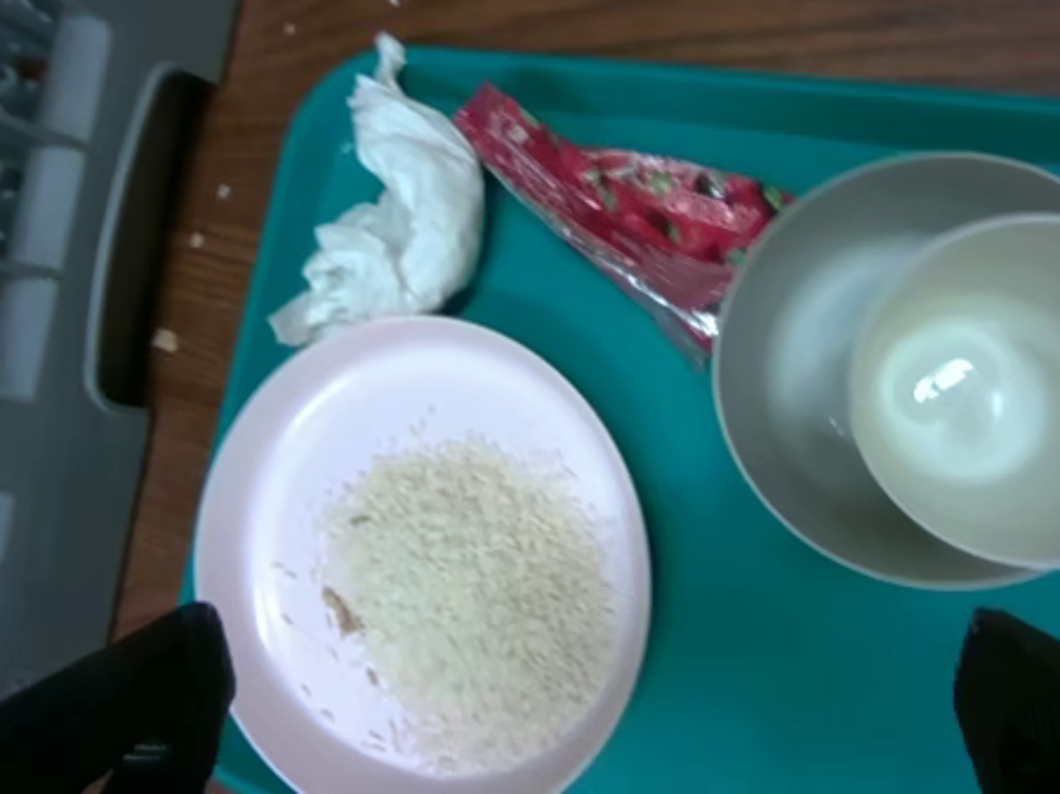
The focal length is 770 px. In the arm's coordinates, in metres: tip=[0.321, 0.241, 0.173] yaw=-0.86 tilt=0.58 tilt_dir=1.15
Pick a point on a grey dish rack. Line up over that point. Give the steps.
Grey dish rack: pixel (34, 53)
Spot straight below the gripper: (727, 514)
Offset right in the image: about -0.252 m
Offset up in the image: about 0.169 m
Image right, in the arm's axes = (cos(yaw), sin(yaw)) = (cos(-0.86), sin(-0.86)) = (0.652, -0.758)
Image up, in the arm's axes = (-sin(yaw), cos(yaw)) = (0.758, 0.652)
Move = offset right * image right + offset up * image up = -0.252 * (0.652, -0.758) + 0.169 * (0.758, 0.652) = (-0.036, 0.301) m
New position = tip + move = (0.321, 0.241) + (-0.036, 0.301) = (0.285, 0.542) m
Length of the move = sqrt((-0.036)^2 + 0.301^2) = 0.303 m
Lined up before the move (within 0.02 m)? 0.303 >= 0.02, so no
